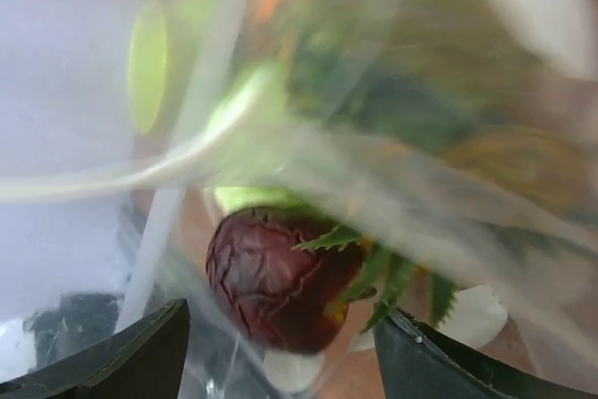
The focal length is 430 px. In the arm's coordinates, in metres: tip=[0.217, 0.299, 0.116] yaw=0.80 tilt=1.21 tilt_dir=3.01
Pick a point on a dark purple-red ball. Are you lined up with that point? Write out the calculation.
Dark purple-red ball: pixel (272, 274)
Going straight down, the gripper lands at: (454, 292)
Offset right in the picture ~ -0.011 m
Offset up in the picture ~ 0.010 m
Picture right, in the arm's axes = (cos(yaw), sin(yaw)) = (cos(0.80), sin(0.80)) = (0.697, 0.717)
Picture up, in the arm's axes = (-sin(yaw), cos(yaw)) = (-0.717, 0.697)
Move = offset right * picture right + offset up * picture up = -0.011 * (0.697, 0.717) + 0.010 * (-0.717, 0.697) = (-0.015, -0.001) m
New position = tip + move = (0.217, 0.299) + (-0.015, -0.001) = (0.202, 0.298) m
Distance to move = sqrt((-0.015)**2 + (-0.001)**2) = 0.015 m
Lined up (within 0.02 m)? 0.015 < 0.02, so yes
